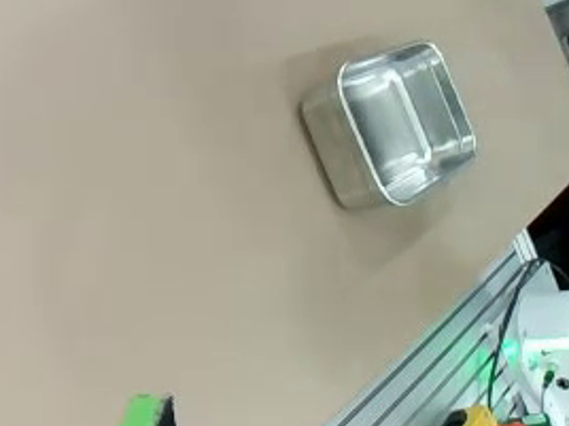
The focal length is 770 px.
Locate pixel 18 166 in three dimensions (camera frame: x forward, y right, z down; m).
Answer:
(0.446, -0.161, -0.027)

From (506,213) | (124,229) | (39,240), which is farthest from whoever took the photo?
(506,213)

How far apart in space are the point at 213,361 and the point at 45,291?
13.2 centimetres

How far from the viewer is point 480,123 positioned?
86.9cm

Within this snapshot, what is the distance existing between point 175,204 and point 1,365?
0.171m

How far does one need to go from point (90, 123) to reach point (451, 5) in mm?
553

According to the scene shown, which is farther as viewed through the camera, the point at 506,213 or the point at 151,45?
the point at 506,213

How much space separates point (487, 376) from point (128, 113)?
699mm

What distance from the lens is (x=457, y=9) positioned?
2.964 ft

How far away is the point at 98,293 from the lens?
0.466 metres

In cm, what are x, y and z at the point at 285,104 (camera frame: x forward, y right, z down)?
(63.3, 0.0, -8.9)

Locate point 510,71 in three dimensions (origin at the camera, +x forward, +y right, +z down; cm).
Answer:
(96.4, 29.3, -18.7)

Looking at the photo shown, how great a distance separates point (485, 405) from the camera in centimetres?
98.9

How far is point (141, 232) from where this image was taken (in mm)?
501

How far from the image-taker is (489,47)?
36.99 inches

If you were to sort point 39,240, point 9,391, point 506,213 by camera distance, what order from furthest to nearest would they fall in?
1. point 506,213
2. point 39,240
3. point 9,391

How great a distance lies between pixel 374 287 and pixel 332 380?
0.101 metres

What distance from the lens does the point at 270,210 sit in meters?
0.590

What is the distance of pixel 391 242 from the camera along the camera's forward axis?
2.256ft

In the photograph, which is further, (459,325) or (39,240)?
(459,325)

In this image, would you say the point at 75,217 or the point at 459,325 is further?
the point at 459,325

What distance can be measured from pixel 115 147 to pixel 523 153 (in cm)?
59.4

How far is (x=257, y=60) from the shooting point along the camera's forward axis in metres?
0.622
